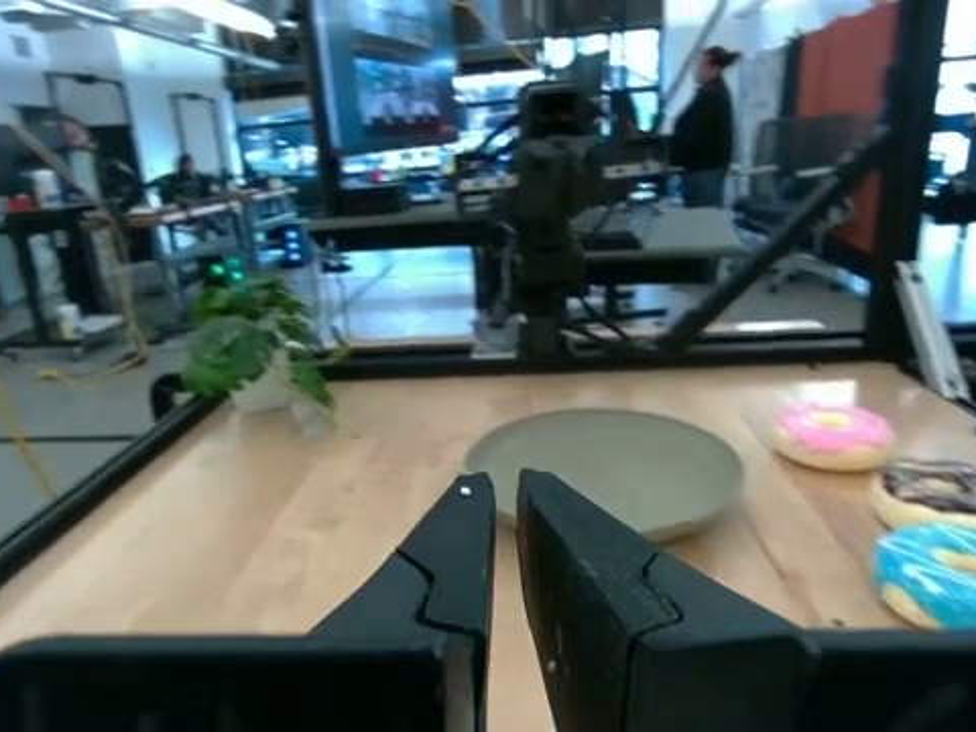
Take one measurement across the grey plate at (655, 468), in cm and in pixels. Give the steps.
Actual span ≈ 19.6 cm
Edges: (469, 451), (741, 488)
Span in pixels = √((741 − 469)² + (488 − 451)²) = 275 px
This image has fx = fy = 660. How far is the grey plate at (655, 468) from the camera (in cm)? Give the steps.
Distance = focal length × actual span ÷ span in pixels = 660 × 19.6 ÷ 275 = 47.0 cm
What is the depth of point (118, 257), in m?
4.051
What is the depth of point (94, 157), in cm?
429.0
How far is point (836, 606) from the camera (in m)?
0.352
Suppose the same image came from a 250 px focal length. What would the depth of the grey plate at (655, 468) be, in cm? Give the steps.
Distance = focal length × actual span ÷ span in pixels = 250 × 19.6 ÷ 275 = 17.8 cm
